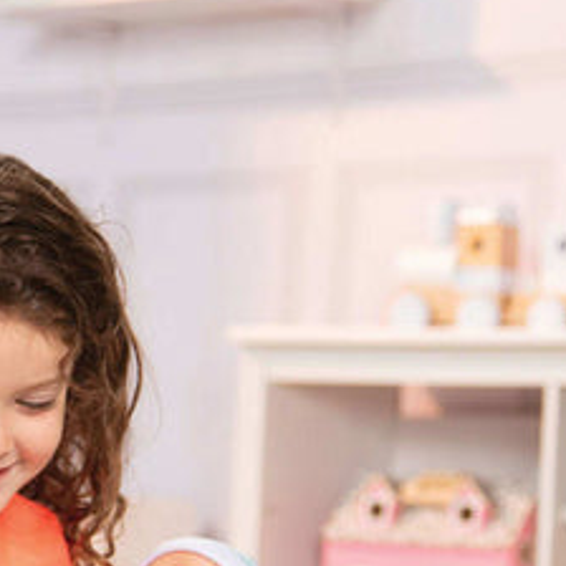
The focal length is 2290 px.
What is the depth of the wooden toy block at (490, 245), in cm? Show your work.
Endpoints: (454, 244), (518, 244)
Physical size ~ 9.8 cm
Apparent size = 518 - 454 = 64 px
Depth = focal length * physical size / apparent size = 2290 * 9.8 / 64 = 350.7 cm
